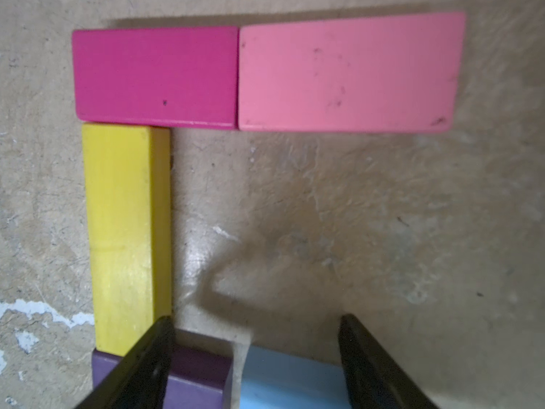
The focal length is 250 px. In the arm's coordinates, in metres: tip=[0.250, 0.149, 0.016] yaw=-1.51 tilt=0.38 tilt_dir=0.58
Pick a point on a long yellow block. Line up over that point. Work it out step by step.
Long yellow block: pixel (126, 152)
Going straight down, the gripper lands at: (259, 315)
Error right in the image ~ -0.046 m
Error up in the image ~ 0.063 m
Image right, in the arm's axes = (cos(yaw), sin(yaw)) = (cos(-1.51), sin(-1.51)) = (0.061, -0.998)
Image up, in the arm's axes = (-sin(yaw), cos(yaw)) = (0.998, 0.061)
Move = error right * image right + error up * image up = -0.046 * (0.061, -0.998) + 0.063 * (0.998, 0.061) = (0.060, 0.050) m
Goal = tip + move = (0.250, 0.149) + (0.060, 0.050) = (0.310, 0.199) m
Distance to move = sqrt(0.060**2 + 0.050**2) = 0.078 m
Lined up to begin with (within 0.02 m)? 0.078 >= 0.02, so no
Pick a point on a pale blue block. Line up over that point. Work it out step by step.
Pale blue block: pixel (283, 380)
Going straight down, the gripper lands at: (259, 315)
Error right in the image ~ 0.011 m
Error up in the image ~ -0.017 m
Image right, in the arm's axes = (cos(yaw), sin(yaw)) = (cos(-1.51), sin(-1.51)) = (0.061, -0.998)
Image up, in the arm's axes = (-sin(yaw), cos(yaw)) = (0.998, 0.061)
Move = error right * image right + error up * image up = 0.011 * (0.061, -0.998) + (-0.017) * (0.998, 0.061) = (-0.016, -0.012) m
Goal = tip + move = (0.250, 0.149) + (-0.016, -0.012) = (0.234, 0.137) m
Distance to move = sqrt((-0.016)**2 + (-0.012)**2) = 0.02000 m
Lined up to begin with (within 0.02 m)? 0.02000 >= 0.02, so no
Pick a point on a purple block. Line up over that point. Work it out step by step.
Purple block: pixel (198, 387)
Going straight down, the gripper lands at: (259, 315)
Error right in the image ~ -0.021 m
Error up in the image ~ -0.023 m
Image right, in the arm's axes = (cos(yaw), sin(yaw)) = (cos(-1.51), sin(-1.51)) = (0.061, -0.998)
Image up, in the arm's axes = (-sin(yaw), cos(yaw)) = (0.998, 0.061)
Move = error right * image right + error up * image up = -0.021 * (0.061, -0.998) + (-0.023) * (0.998, 0.061) = (-0.024, 0.020) m
Goal = tip + move = (0.250, 0.149) + (-0.024, 0.020) = (0.226, 0.169) m
Distance to move = sqrt((-0.024)**2 + 0.020**2) = 0.031 m
Lined up to begin with (within 0.02 m)? 0.031 >= 0.02, so no
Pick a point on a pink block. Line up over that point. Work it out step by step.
Pink block: pixel (362, 74)
Going straight down, the gripper lands at: (259, 315)
Error right in the image ~ 0.032 m
Error up in the image ~ 0.084 m
Image right, in the arm's axes = (cos(yaw), sin(yaw)) = (cos(-1.51), sin(-1.51)) = (0.061, -0.998)
Image up, in the arm's axes = (-sin(yaw), cos(yaw)) = (0.998, 0.061)
Move = error right * image right + error up * image up = 0.032 * (0.061, -0.998) + 0.084 * (0.998, 0.061) = (0.086, -0.027) m
Goal = tip + move = (0.250, 0.149) + (0.086, -0.027) = (0.336, 0.122) m
Distance to move = sqrt(0.086**2 + (-0.027)**2) = 0.090 m
Lined up to begin with (within 0.02 m)? 0.090 >= 0.02, so no
